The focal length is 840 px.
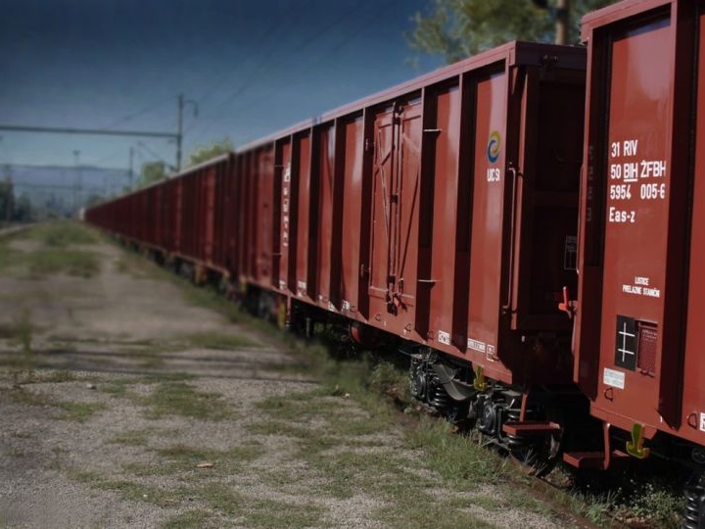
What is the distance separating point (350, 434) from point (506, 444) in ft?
6.18

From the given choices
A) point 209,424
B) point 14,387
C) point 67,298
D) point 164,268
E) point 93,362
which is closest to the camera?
point 209,424

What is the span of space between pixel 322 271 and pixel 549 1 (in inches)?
361

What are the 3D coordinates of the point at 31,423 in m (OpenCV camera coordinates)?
(-3.14, 1.56, 8.25)

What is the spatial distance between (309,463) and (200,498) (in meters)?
1.26

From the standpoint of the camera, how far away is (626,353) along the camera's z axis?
4.76m

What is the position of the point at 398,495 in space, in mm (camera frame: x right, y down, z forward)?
(337, 1707, 6175)

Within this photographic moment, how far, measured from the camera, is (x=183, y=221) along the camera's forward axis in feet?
88.7

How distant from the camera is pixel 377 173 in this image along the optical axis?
28.9 ft

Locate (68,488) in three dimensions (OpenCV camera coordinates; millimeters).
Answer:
(-2102, 1654, 6211)

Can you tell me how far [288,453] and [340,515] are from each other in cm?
178

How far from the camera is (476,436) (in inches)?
298

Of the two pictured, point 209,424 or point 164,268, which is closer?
point 209,424

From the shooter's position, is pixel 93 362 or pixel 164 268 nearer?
pixel 93 362

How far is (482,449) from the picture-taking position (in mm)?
7122

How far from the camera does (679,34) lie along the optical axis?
14.2 feet

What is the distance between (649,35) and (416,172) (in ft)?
10.7

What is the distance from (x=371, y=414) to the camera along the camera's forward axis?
9029 mm

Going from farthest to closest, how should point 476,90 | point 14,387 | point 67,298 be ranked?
point 67,298 > point 14,387 > point 476,90

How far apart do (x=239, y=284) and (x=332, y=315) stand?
7589 mm

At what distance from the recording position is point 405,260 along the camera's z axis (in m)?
7.92

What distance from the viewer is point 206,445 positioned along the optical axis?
7.62 meters

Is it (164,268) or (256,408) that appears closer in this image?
(256,408)
